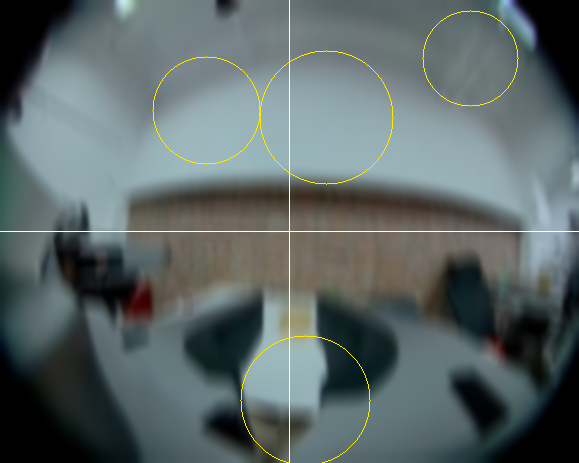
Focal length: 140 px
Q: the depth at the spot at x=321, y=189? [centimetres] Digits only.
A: 78.8
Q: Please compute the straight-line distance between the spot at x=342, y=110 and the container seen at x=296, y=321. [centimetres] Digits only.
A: 121.2
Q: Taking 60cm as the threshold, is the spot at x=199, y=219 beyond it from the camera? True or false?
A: true
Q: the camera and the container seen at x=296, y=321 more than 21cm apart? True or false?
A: true
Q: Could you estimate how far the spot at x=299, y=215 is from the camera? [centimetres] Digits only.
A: 79.2
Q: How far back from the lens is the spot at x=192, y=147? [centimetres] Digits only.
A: 81.2
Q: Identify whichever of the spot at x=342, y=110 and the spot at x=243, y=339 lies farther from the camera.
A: spot at x=342, y=110
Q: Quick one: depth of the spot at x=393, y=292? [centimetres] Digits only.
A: 66.2
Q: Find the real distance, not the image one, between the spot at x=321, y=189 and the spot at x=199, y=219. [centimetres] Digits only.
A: 87.2
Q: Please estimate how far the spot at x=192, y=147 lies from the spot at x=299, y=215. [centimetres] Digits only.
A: 96.6
